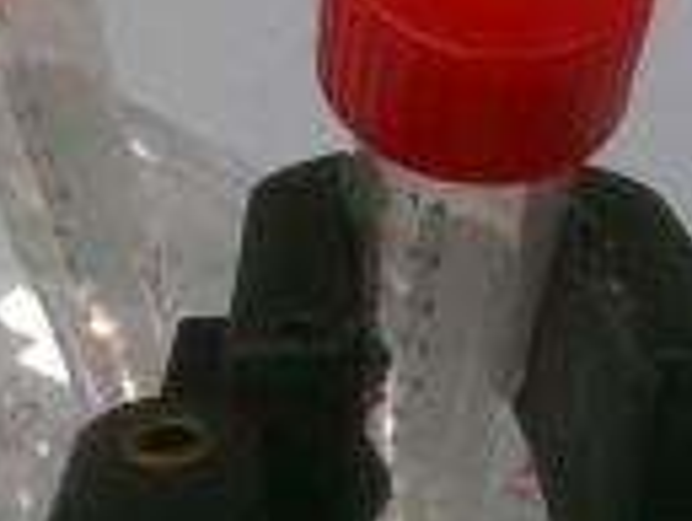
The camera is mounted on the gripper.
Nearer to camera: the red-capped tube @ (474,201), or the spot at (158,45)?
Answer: red-capped tube @ (474,201)
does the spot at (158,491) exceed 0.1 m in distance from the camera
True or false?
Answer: False.
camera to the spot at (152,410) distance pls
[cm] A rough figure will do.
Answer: 7
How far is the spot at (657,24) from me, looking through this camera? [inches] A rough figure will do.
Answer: 10
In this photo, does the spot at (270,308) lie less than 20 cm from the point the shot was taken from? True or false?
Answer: True.
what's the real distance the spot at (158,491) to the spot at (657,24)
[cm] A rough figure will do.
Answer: 21
